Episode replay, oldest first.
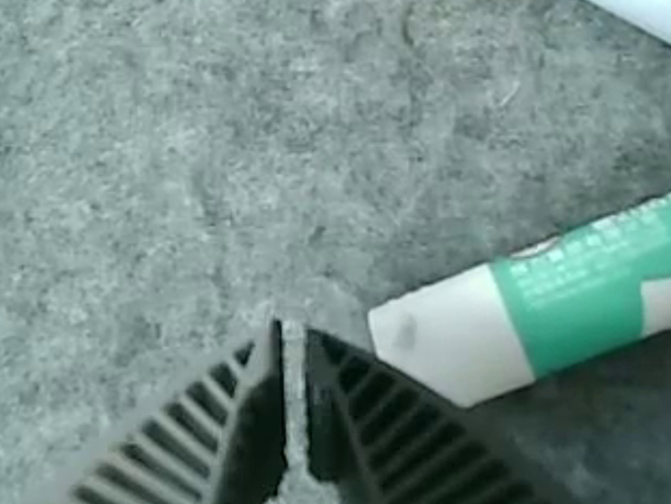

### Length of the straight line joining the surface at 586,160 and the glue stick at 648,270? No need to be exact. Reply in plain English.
That's roughly 0.03 meters.

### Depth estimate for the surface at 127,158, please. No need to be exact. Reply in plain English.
That's 0.20 meters.

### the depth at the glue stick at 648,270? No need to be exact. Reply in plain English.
Maybe 0.15 meters.

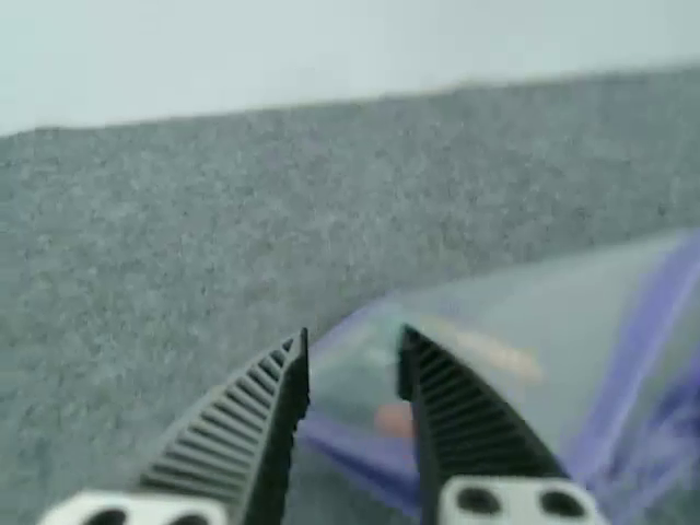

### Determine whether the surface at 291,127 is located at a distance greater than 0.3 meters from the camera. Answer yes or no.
yes

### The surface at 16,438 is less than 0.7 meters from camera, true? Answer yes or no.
yes

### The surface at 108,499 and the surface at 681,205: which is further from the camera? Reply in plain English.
I'd go with the surface at 681,205.

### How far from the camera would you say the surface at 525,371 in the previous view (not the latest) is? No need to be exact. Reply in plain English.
Looks like 0.15 meters.

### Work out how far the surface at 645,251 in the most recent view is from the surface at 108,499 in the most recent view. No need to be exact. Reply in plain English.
I'd say 0.42 meters.

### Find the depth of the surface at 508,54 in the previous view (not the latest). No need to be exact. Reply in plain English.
I'd say 0.18 meters.

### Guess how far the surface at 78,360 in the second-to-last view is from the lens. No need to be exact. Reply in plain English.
0.19 meters, roughly.

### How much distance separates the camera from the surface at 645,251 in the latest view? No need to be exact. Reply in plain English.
Approximately 0.39 meters.

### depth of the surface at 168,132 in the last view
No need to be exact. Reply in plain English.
Around 0.45 meters.

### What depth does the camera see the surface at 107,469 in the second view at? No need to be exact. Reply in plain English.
It's 0.27 meters away.

